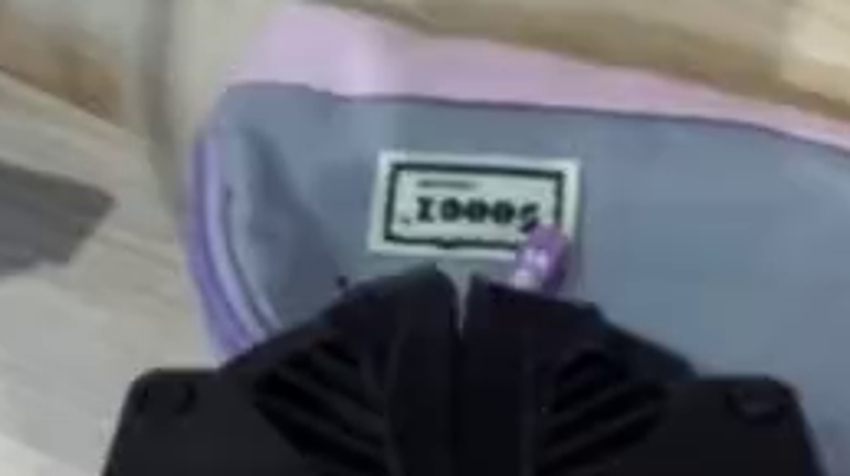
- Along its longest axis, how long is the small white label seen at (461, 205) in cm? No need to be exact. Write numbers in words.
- Four centimetres.
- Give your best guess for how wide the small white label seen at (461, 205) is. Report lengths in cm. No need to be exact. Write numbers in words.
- Two centimetres.
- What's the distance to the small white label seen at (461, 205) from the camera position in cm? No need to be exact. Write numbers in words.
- Twenty-three centimetres.
